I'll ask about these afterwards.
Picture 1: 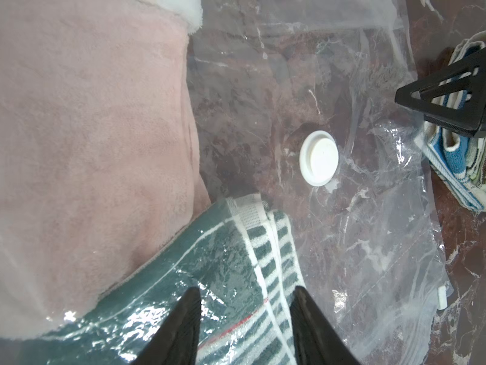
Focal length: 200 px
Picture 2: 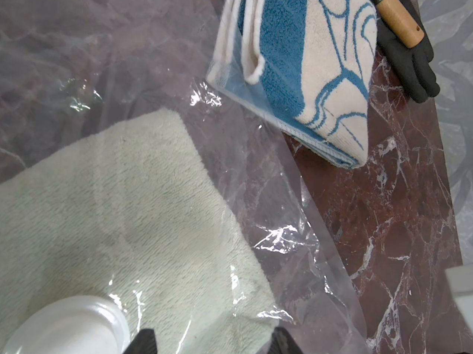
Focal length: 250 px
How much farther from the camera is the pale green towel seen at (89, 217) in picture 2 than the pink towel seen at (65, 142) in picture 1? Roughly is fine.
51 mm.
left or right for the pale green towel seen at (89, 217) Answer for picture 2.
Left.
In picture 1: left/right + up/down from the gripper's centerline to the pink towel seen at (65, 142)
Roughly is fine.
Left 93 mm, up 57 mm.
